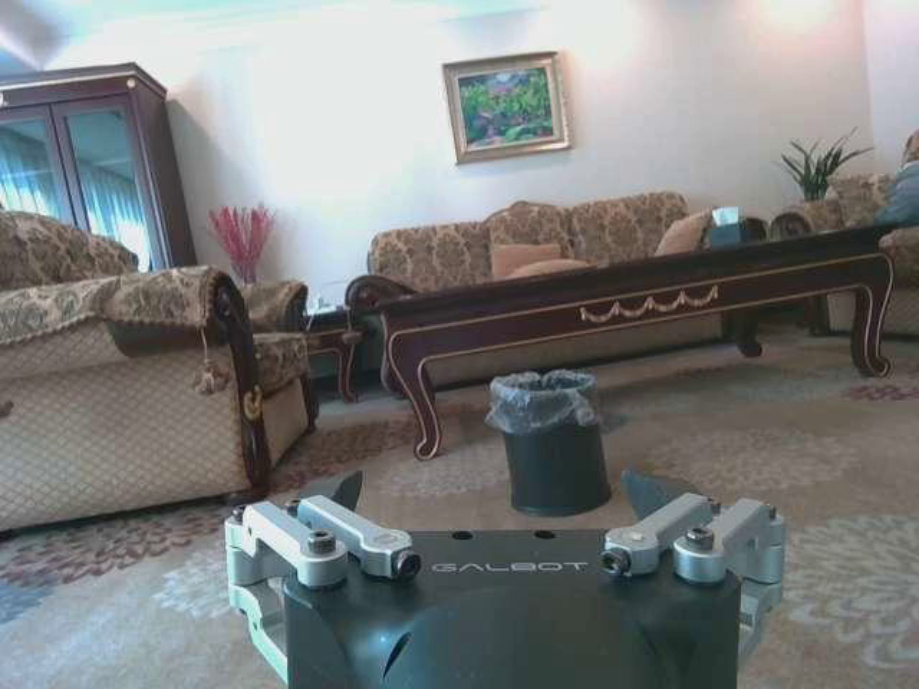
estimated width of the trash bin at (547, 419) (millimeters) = 203
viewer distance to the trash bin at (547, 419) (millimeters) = 1148
